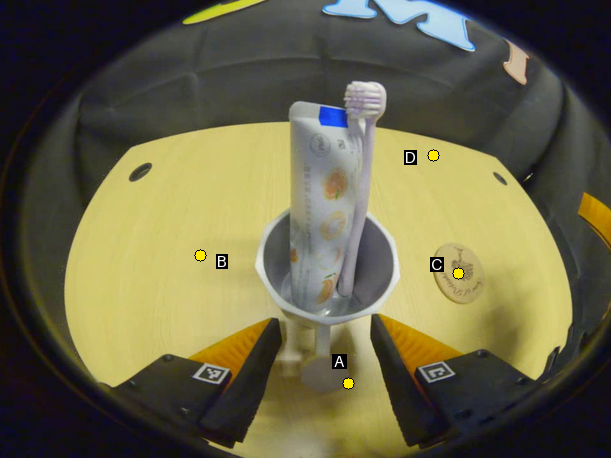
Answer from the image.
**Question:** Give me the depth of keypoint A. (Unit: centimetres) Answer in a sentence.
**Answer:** It's roughly 15.4 cm from the lens.

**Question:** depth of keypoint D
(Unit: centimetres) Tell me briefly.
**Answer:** Maybe 41.2 cm.

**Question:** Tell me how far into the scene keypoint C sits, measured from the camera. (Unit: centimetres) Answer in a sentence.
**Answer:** It's about 22.7 cm away.

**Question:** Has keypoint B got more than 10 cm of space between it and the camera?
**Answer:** Yes.

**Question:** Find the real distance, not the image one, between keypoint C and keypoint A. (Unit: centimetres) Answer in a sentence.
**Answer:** They're about 22.5 cm apart.

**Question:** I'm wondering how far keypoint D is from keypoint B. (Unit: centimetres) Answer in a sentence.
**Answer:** I get 55.1 cm.

